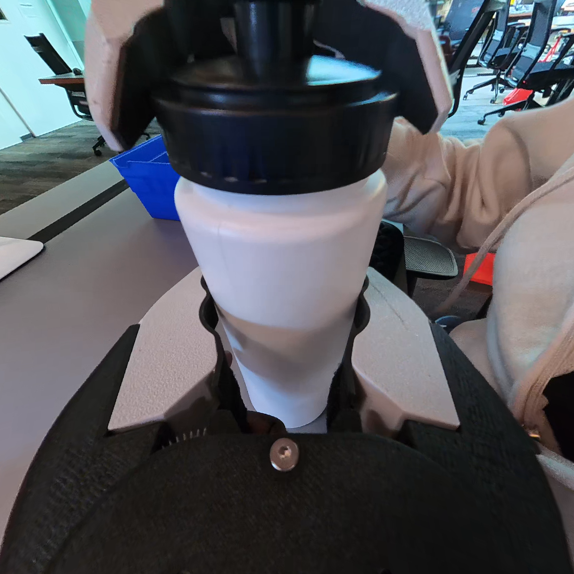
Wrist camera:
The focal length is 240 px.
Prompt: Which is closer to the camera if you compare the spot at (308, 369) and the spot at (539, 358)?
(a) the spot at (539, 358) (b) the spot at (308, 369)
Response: (b) the spot at (308, 369)

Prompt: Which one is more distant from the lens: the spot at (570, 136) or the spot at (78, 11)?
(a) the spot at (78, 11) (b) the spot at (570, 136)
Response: (a) the spot at (78, 11)

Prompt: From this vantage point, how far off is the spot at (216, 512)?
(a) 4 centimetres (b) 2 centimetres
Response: (a) 4 centimetres

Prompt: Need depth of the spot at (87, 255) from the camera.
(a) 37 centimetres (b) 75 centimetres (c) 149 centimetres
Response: (a) 37 centimetres

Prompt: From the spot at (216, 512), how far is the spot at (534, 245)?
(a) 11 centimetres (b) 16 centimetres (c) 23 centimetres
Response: (c) 23 centimetres

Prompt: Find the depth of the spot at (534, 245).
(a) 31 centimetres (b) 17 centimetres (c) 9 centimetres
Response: (b) 17 centimetres

